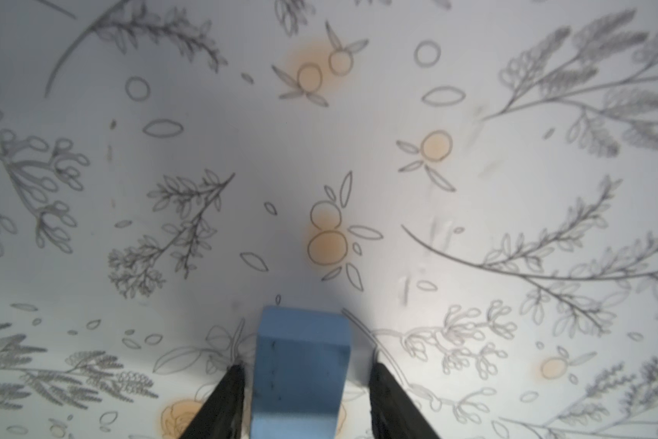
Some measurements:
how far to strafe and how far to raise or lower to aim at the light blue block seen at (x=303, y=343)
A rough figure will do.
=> Right 0 cm, up 2 cm.
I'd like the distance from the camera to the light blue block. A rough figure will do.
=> 8 cm.
